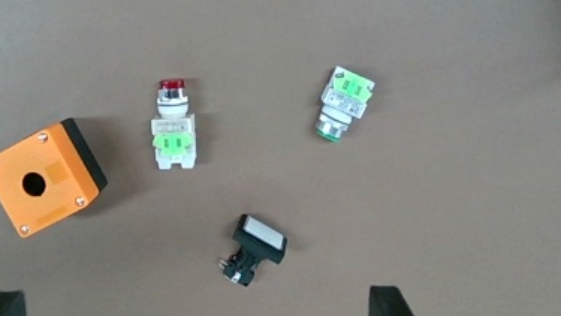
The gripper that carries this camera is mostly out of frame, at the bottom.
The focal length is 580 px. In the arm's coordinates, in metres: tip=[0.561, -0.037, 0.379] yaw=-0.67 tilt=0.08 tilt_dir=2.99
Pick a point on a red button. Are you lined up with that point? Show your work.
Red button: pixel (169, 129)
Going straight down, the gripper lands at: (255, 96)
Offset right in the picture: about -0.078 m
Offset up in the picture: about -0.026 m
Picture right, in the arm's axes = (cos(yaw), sin(yaw)) = (cos(-0.67), sin(-0.67)) = (0.784, -0.621)
Picture up, in the arm's axes = (-sin(yaw), cos(yaw)) = (0.621, 0.784)
Move = offset right * picture right + offset up * picture up = -0.078 * (0.784, -0.621) + (-0.026) * (0.621, 0.784) = (-0.077, 0.028) m
New position = tip + move = (0.561, -0.037) + (-0.077, 0.028) = (0.484, -0.009) m
Length of the move = sqrt((-0.077)^2 + 0.028^2) = 0.082 m
Lined up (within 0.02 m)? 0.082 >= 0.02, so no
